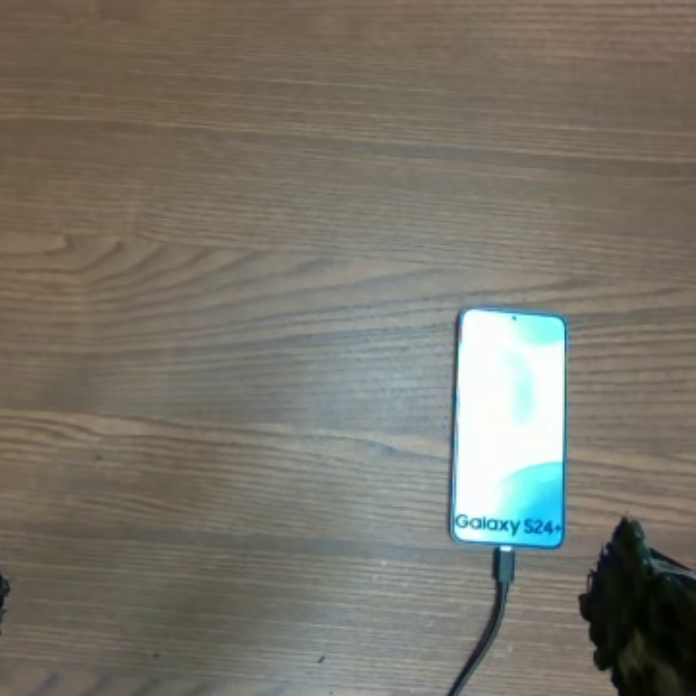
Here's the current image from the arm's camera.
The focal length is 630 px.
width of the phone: 75 millimetres
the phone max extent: 155 millimetres
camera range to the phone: 422 millimetres
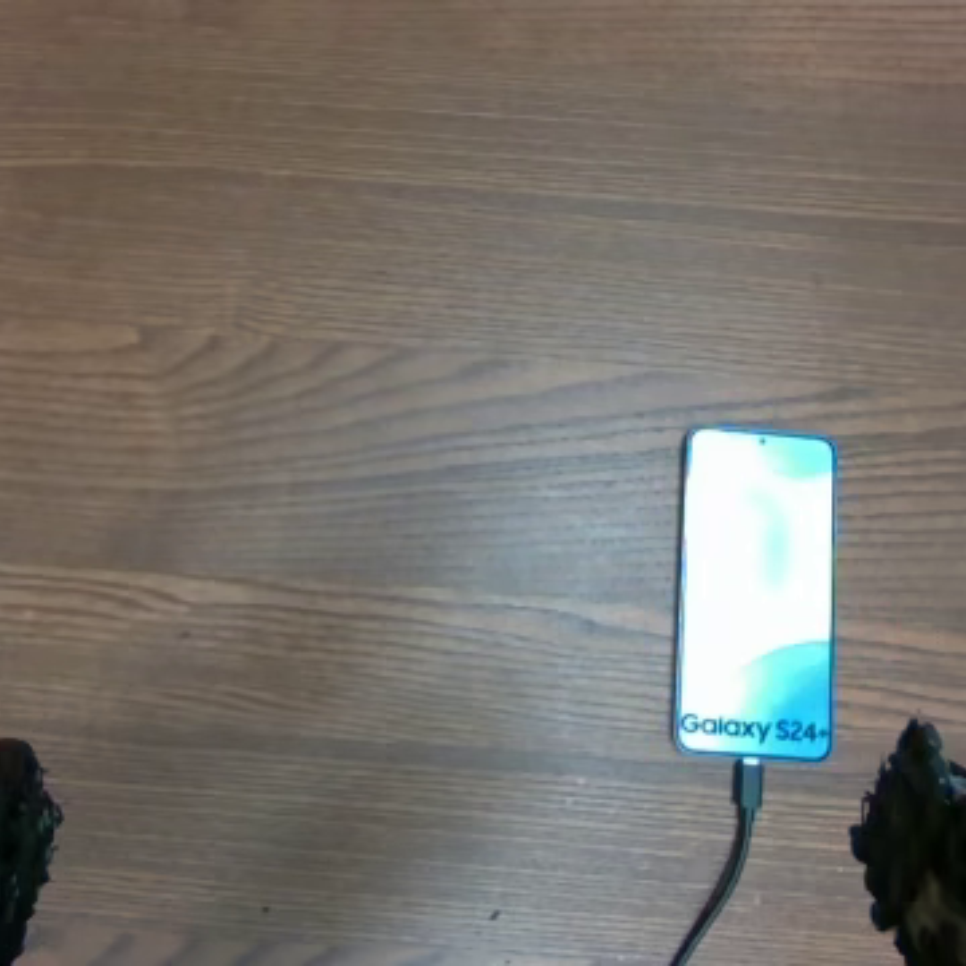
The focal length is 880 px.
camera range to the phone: 421 millimetres
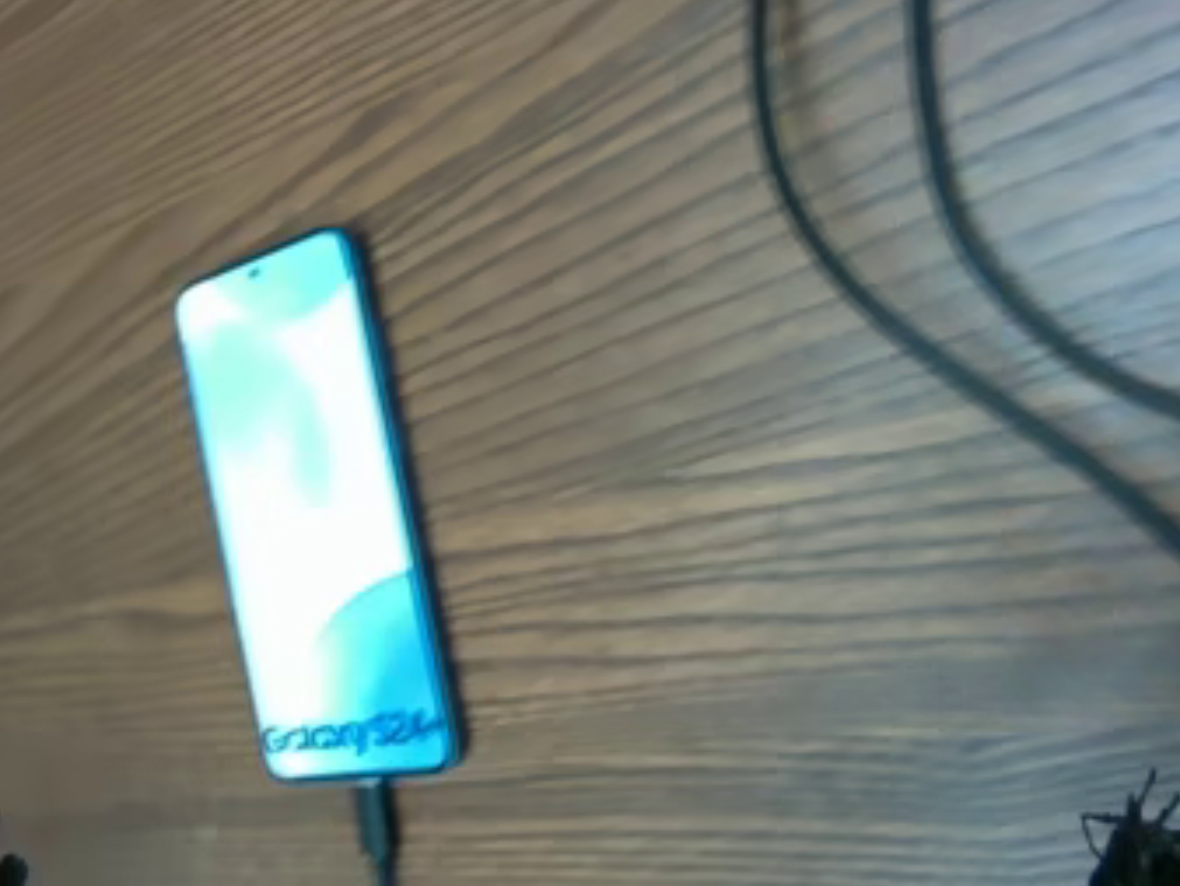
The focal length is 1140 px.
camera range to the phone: 336 millimetres
